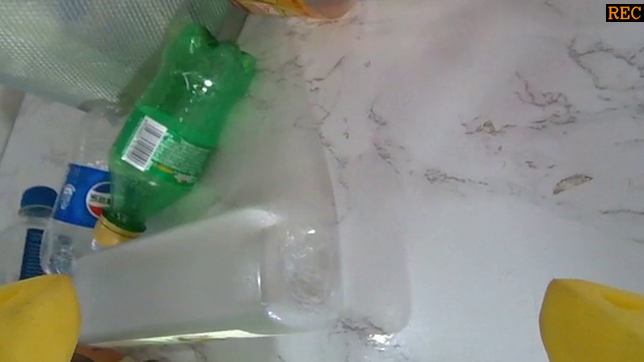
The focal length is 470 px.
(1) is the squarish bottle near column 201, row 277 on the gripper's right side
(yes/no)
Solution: no
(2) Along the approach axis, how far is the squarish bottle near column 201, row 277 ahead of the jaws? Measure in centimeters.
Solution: 9.7
